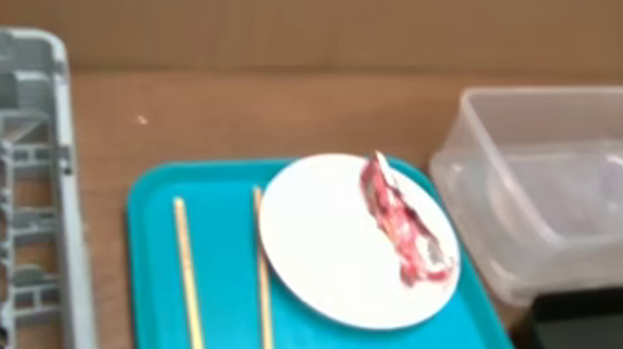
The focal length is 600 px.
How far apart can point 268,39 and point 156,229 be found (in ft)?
0.867

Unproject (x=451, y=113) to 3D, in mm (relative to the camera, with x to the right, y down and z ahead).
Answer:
(171, -75, 736)

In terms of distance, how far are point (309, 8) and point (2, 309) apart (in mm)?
420

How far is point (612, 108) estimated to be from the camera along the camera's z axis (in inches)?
27.09

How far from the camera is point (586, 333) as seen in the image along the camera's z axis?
56.0cm

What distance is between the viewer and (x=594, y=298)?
556 millimetres

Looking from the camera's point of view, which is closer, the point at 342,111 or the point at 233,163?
the point at 233,163

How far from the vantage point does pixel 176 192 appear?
547 millimetres

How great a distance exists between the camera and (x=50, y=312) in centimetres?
43.1

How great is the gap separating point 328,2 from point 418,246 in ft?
0.926

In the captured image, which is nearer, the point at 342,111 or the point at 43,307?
the point at 43,307

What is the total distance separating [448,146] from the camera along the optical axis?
62.6 centimetres

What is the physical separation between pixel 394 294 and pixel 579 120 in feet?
1.083

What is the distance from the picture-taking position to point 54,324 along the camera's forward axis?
438 mm

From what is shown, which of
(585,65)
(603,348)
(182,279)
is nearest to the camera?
(182,279)

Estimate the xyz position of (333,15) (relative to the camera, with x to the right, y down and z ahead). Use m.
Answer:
(0.025, -0.178, 0.668)

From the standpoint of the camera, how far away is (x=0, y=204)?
1.579 feet

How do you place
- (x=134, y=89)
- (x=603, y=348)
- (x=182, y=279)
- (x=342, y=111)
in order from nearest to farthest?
(x=182, y=279), (x=603, y=348), (x=134, y=89), (x=342, y=111)

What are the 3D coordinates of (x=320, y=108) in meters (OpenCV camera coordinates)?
(0.010, -0.076, 0.684)

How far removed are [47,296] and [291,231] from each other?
8.10 inches

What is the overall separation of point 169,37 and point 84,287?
34.4 centimetres

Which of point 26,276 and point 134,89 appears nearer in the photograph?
point 26,276

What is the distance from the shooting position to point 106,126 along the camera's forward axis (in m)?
0.584
